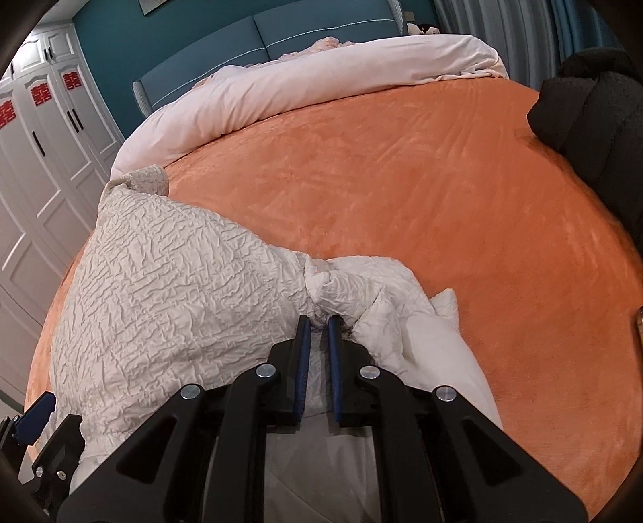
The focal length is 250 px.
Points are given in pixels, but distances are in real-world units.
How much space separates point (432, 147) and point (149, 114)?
1906 mm

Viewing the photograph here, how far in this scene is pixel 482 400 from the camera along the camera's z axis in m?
0.074

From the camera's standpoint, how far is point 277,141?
18.17 inches

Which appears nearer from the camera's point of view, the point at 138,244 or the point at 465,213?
the point at 138,244

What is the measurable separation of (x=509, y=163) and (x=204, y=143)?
898 mm

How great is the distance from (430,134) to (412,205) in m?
0.188

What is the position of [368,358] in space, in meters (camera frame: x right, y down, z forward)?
(0.017, 0.037, 0.088)

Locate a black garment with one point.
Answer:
[594,120]

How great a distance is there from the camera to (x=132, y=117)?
1310 mm

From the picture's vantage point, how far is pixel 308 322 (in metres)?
0.109

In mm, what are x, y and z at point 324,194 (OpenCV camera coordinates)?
(3, -74, 272)

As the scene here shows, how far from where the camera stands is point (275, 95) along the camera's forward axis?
2.015ft

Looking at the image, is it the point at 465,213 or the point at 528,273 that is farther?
the point at 465,213

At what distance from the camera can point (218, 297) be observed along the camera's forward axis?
99mm

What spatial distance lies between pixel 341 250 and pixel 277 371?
0.465 ft

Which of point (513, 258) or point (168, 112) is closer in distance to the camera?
point (513, 258)

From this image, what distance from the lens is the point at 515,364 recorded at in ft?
0.333

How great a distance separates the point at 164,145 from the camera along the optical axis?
0.708m
